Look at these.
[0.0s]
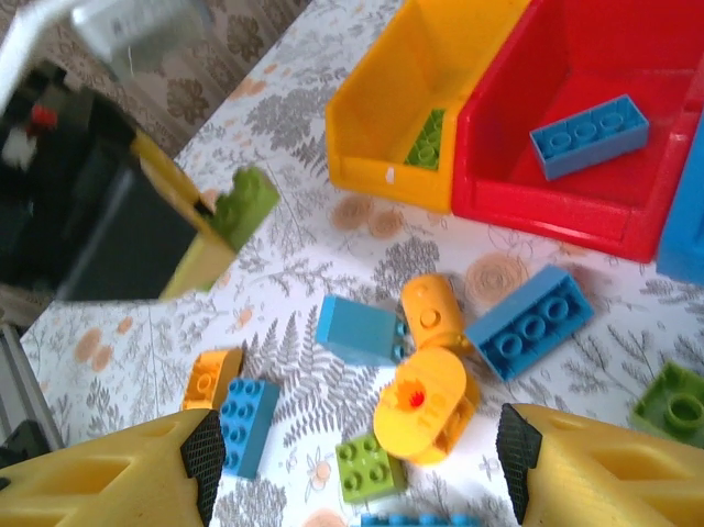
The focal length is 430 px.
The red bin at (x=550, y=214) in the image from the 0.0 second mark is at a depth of 24.8 cm.
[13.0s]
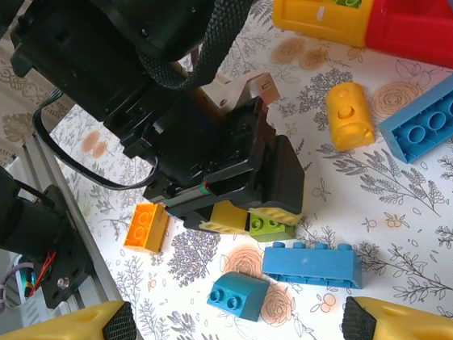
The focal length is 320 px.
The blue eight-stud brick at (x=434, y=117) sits 22.4 cm from the camera.
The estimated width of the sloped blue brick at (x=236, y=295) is 4.1 cm.
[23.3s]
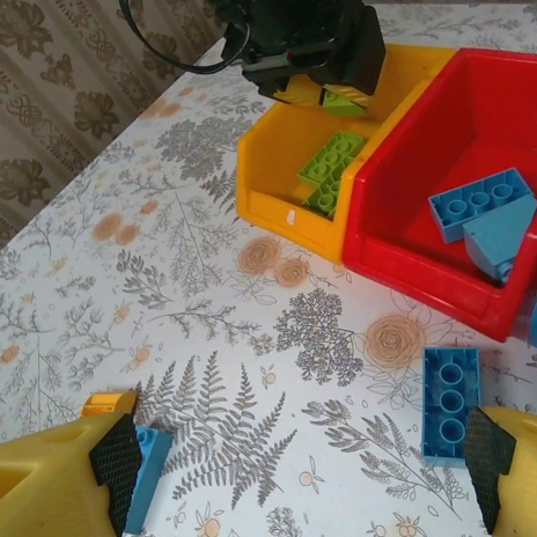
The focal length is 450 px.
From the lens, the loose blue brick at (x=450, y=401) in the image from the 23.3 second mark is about 25.6 cm away.
